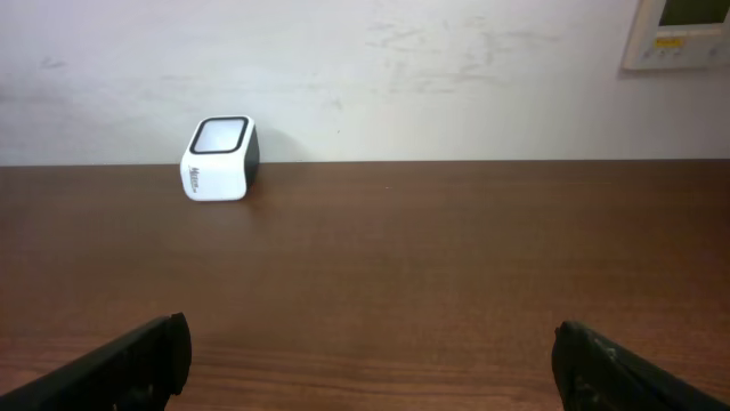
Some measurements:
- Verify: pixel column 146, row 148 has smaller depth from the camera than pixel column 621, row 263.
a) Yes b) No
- b) No
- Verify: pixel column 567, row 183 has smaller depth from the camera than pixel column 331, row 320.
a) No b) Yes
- a) No
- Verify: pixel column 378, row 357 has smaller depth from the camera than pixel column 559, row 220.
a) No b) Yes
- b) Yes
